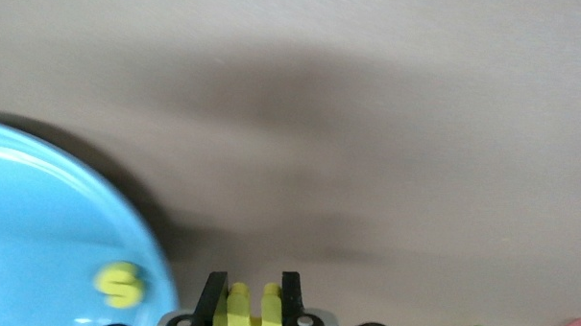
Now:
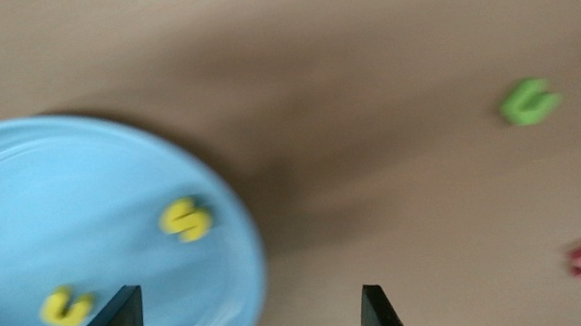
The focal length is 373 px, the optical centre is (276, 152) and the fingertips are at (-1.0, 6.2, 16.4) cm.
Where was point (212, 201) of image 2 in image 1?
[151, 278]
